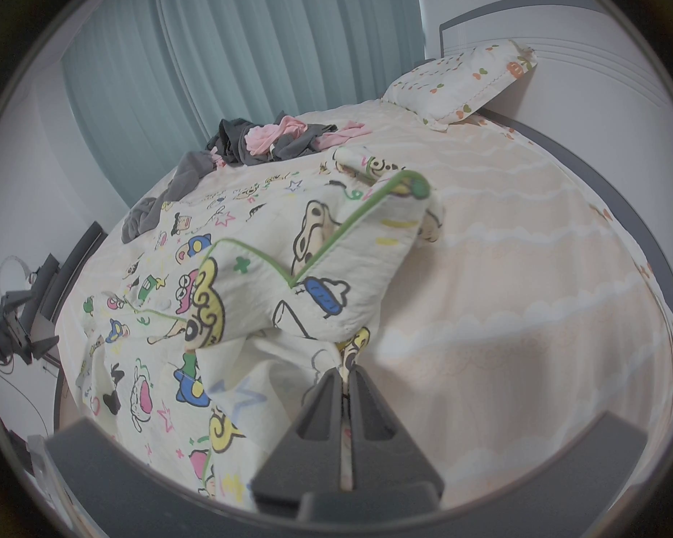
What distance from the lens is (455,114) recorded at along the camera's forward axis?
33.8 centimetres

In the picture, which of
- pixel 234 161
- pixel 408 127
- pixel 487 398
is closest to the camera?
pixel 487 398

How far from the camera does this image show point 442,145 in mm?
284

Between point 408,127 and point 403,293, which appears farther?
point 408,127

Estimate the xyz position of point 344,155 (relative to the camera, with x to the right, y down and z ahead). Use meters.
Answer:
(0.007, -0.117, 0.177)

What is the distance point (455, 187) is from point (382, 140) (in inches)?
8.16

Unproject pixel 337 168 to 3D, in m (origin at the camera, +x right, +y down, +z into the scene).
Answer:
(0.001, -0.108, 0.187)

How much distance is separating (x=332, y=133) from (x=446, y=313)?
0.440m

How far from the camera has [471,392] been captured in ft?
0.235

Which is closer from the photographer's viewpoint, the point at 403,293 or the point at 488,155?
the point at 403,293

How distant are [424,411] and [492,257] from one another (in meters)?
0.121

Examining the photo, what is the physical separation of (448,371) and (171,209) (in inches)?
18.10

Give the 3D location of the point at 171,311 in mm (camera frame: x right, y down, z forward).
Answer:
(-167, 42, 149)

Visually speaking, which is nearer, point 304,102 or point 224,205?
point 224,205

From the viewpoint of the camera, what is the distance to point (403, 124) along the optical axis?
380 mm

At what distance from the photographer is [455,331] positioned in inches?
3.67

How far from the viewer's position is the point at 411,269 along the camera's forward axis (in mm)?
127

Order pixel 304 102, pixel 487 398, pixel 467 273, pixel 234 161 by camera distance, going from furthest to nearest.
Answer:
pixel 304 102 > pixel 234 161 > pixel 467 273 > pixel 487 398

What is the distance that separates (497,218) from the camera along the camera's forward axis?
0.475 feet

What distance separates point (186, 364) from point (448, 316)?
0.192m

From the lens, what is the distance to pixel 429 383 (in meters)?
0.082

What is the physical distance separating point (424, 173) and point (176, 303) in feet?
1.078

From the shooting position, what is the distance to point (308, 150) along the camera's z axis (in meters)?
0.321
